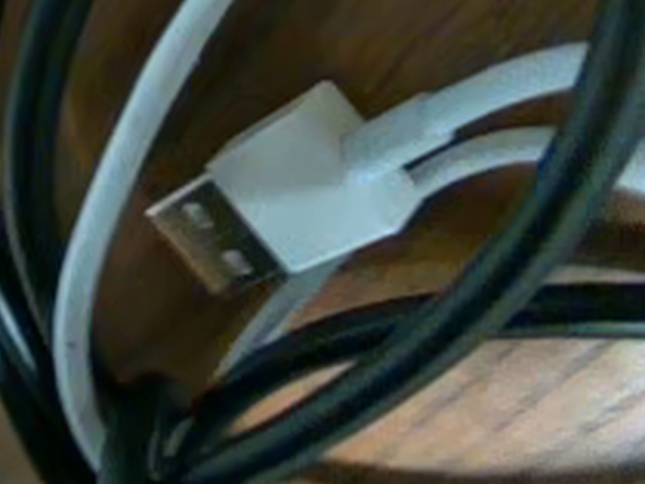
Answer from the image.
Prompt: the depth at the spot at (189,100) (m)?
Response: 0.099

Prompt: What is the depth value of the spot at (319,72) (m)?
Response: 0.094

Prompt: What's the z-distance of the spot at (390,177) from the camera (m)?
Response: 0.095

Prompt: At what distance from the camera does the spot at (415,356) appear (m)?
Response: 0.087

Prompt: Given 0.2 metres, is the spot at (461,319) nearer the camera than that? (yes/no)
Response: Yes

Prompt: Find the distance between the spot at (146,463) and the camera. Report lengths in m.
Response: 0.097

